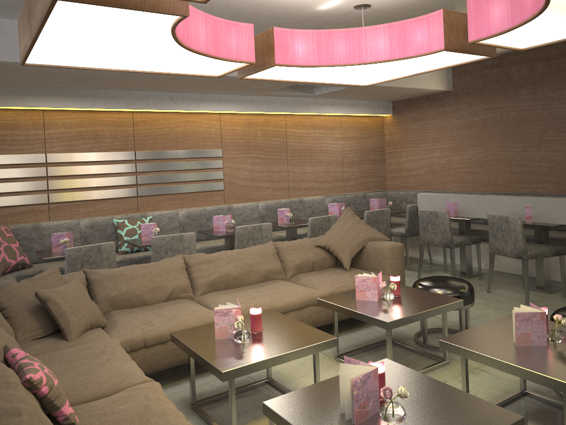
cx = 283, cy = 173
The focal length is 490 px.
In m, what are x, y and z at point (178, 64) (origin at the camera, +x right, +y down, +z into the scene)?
(-0.59, -0.62, 2.77)

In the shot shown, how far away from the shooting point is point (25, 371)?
1765 mm

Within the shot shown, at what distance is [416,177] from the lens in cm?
706

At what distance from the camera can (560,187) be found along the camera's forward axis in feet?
17.6

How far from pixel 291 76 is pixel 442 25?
1.04 meters

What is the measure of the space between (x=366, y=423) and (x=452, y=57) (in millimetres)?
2123

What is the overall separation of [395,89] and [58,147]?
155 inches

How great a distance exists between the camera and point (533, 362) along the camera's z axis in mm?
2101

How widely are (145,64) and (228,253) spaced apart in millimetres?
1630

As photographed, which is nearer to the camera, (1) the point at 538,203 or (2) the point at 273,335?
(2) the point at 273,335

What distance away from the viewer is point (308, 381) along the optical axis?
9.66 feet

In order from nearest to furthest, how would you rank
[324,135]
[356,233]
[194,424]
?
[194,424]
[356,233]
[324,135]

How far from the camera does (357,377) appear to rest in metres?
1.69

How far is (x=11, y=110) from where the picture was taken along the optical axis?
4.80 meters

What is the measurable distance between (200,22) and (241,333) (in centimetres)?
160

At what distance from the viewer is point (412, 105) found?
7067 mm

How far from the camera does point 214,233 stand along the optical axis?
490cm

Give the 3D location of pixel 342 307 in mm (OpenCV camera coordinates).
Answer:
(373, 831, 3036)

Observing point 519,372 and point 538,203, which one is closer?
point 519,372

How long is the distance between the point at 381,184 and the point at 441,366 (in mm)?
4598

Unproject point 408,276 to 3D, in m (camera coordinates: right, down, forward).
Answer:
(1.39, 1.14, 5.42)

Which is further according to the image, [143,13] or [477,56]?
[477,56]

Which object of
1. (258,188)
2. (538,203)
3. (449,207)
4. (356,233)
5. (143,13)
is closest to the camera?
(143,13)
